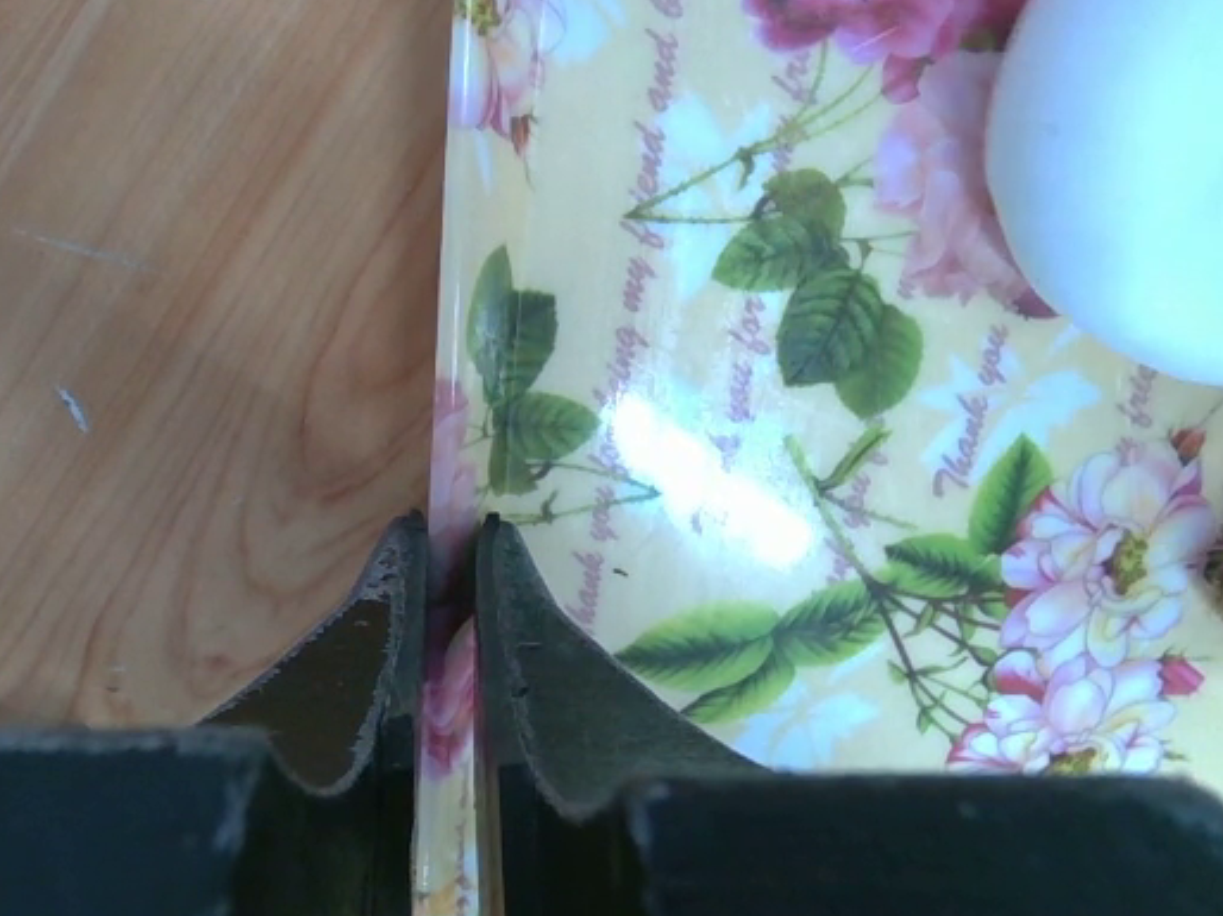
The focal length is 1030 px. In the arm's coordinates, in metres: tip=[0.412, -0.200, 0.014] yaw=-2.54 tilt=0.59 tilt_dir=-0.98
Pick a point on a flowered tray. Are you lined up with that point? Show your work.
Flowered tray: at (888, 517)
Where the gripper would land: (453, 534)
Gap right in the image ~ 0.064 m
Gap up in the image ~ 0.003 m
Image right, in the arm's axes = (cos(yaw), sin(yaw)) = (cos(-2.54), sin(-2.54)) = (-0.824, -0.566)
Image up, in the arm's axes = (-sin(yaw), cos(yaw)) = (0.566, -0.824)
Move = gap right * image right + gap up * image up = 0.064 * (-0.824, -0.566) + 0.003 * (0.566, -0.824) = (-0.051, -0.039) m
Goal = tip + move = (0.412, -0.200) + (-0.051, -0.039) = (0.361, -0.239) m
Distance to move = sqrt((-0.051)**2 + (-0.039)**2) = 0.064 m
Lined up (within 0.02 m)? 0.064 >= 0.02, so no
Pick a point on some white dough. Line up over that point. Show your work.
White dough: at (1219, 146)
Where the gripper would land: (453, 534)
Gap right in the image ~ 0.082 m
Gap up in the image ~ 0.058 m
Image right, in the arm's axes = (cos(yaw), sin(yaw)) = (cos(-2.54), sin(-2.54)) = (-0.824, -0.566)
Image up, in the arm's axes = (-sin(yaw), cos(yaw)) = (0.566, -0.824)
Move = gap right * image right + gap up * image up = 0.082 * (-0.824, -0.566) + 0.058 * (0.566, -0.824) = (-0.035, -0.094) m
Goal = tip + move = (0.412, -0.200) + (-0.035, -0.094) = (0.377, -0.294) m
Distance to move = sqrt((-0.035)**2 + (-0.094)**2) = 0.100 m
Lined up before moving (within 0.02 m)? 0.100 >= 0.02, so no
